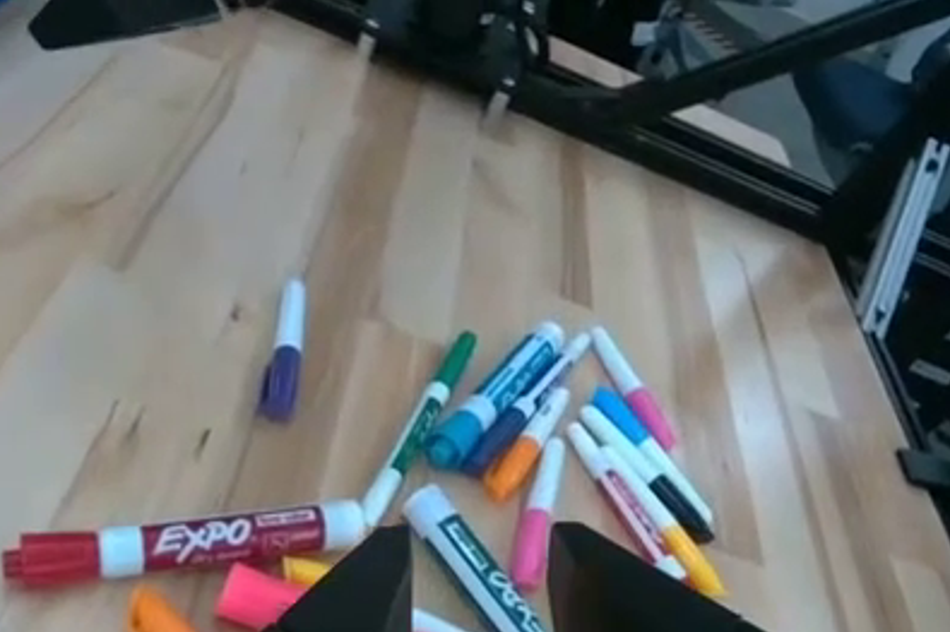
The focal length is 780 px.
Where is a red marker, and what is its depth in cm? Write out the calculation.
Position in the image: (61, 556)
Edge pixels: (2, 563), (363, 524)
Apparent size = √((363 - 2)² + (563 - 524)²) = 363 px
True size ≈ 12.1 cm
Depth = focal length · true size / apparent size = 780 · 12.1 / 363 = 26.0 cm
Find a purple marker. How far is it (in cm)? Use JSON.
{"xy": [280, 380], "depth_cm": 33.3}
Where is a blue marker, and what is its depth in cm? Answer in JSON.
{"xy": [532, 356], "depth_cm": 39.3}
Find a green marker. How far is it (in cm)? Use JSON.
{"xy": [407, 445], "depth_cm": 33.5}
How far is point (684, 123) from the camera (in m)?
0.66
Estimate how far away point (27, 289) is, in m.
0.33
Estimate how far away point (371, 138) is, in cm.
50.4
